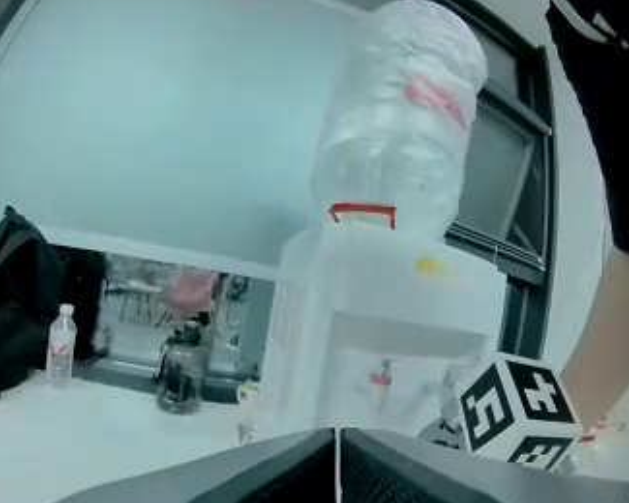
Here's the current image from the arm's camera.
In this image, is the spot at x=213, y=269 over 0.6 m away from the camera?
yes
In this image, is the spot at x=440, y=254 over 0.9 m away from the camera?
no
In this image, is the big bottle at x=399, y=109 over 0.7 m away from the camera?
no
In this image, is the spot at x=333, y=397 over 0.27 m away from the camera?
yes
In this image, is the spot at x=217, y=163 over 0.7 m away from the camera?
yes
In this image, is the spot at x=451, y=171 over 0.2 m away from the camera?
yes
